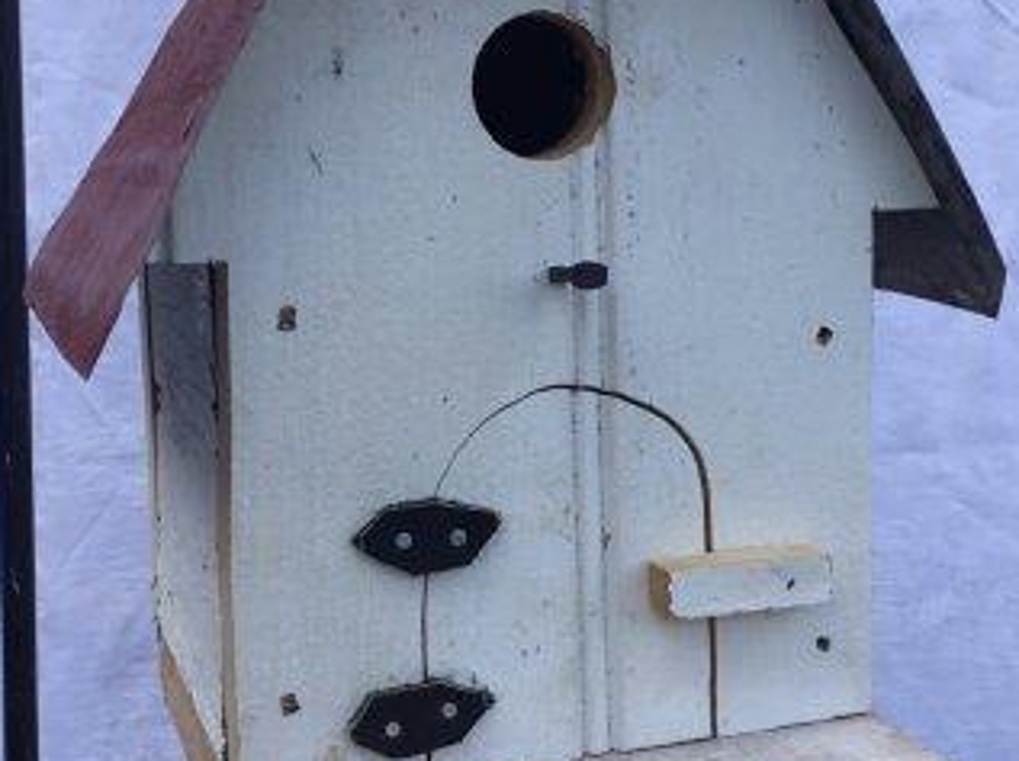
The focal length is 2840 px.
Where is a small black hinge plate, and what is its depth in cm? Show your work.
Location: (419, 717)
Endpoints: (351, 733), (493, 701)
Apparent span = sqrt((493 - 351)**2 + (733 - 701)**2) = 146 px
True span ~ 4.0 cm
Depth = focal length * true span / apparent span = 2840 * 4.0 / 146 = 77.8 cm
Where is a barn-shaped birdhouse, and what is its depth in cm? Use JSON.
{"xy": [522, 383], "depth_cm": 78.0}
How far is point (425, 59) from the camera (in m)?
0.761
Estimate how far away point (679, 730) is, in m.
0.814
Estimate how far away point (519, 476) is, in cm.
78.4
